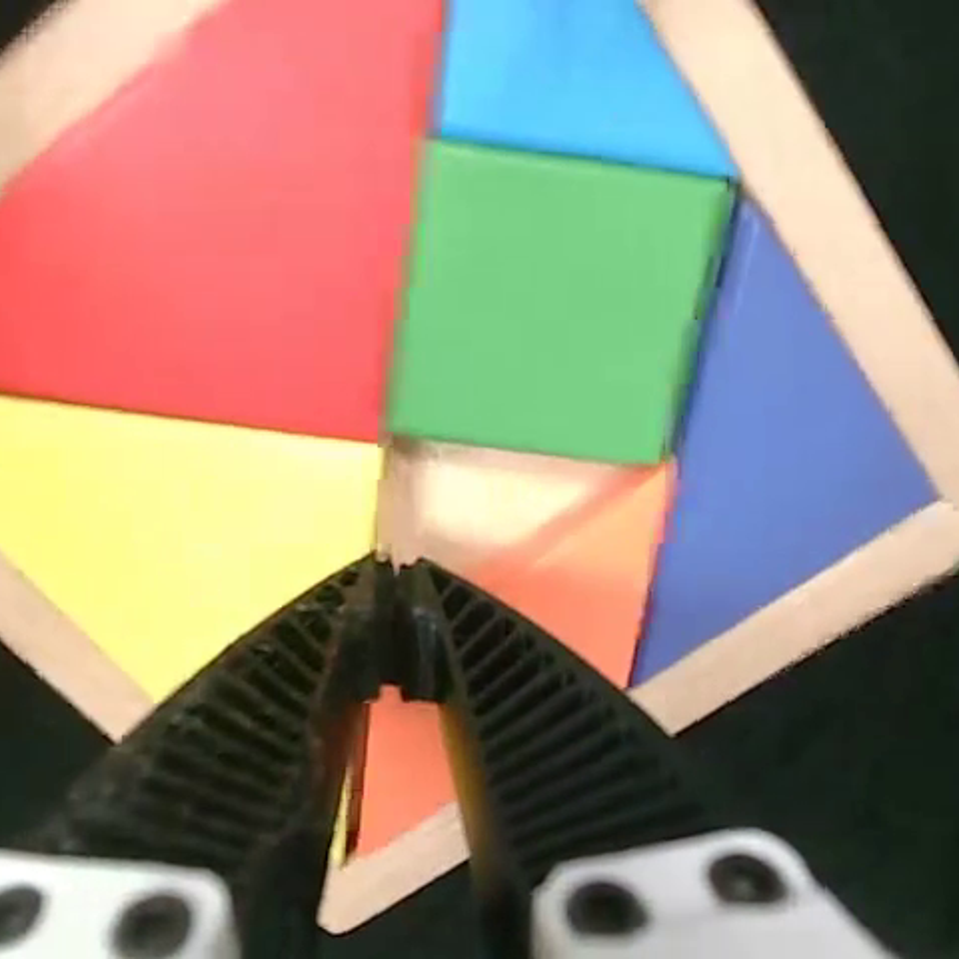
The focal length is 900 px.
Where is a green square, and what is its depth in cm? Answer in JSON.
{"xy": [554, 302], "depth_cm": 11.4}
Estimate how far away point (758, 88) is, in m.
0.108
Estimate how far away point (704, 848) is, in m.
0.079
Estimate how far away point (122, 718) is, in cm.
13.6
